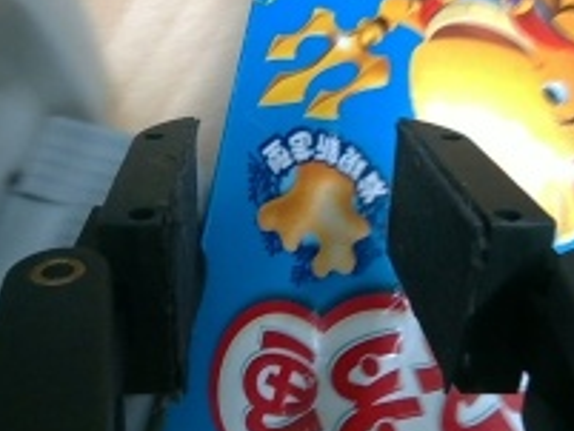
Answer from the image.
How far does the spot at pixel x=446, y=58 sit from the snack bag near x=506, y=132? I get 1.9 cm.
How far does the spot at pixel x=432, y=61 sit from the spot at pixel x=512, y=409? I get 6.8 cm.
How far does the spot at pixel x=438, y=149 sit from the spot at pixel x=227, y=258? I get 4.1 cm.
How far does the spot at pixel x=281, y=332 sit from the spot at pixel x=195, y=29? I get 8.8 cm.
At what distance from the camera does the spot at pixel x=446, y=58 appear? It's about 12.8 cm away.
Looking at this photo, what's the depth of the snack bag near x=506, y=132? Close to 12.7 cm.
